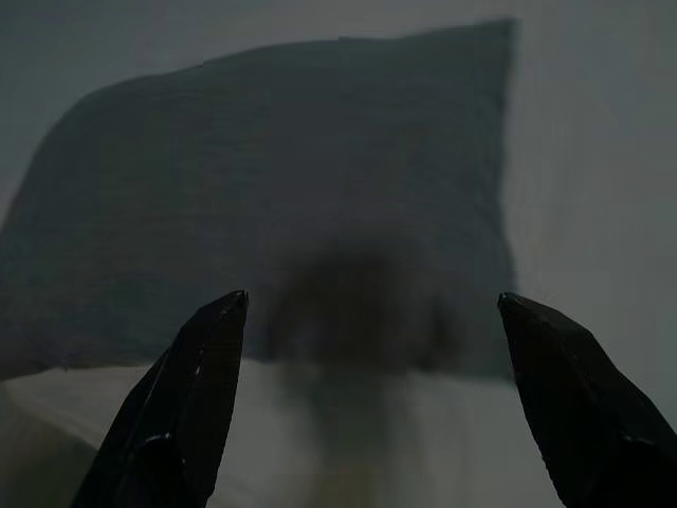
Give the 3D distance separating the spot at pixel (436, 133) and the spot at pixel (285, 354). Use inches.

My estimate is 5.9 in.

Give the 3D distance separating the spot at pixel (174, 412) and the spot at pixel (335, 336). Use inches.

My estimate is 6.4 in.

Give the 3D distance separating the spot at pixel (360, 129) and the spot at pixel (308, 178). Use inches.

My estimate is 1.7 in.

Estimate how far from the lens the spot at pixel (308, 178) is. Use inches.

Estimated at 9.8 in.

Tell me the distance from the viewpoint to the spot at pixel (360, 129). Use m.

Depth: 0.257 m.

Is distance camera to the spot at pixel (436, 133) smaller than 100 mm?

Nope

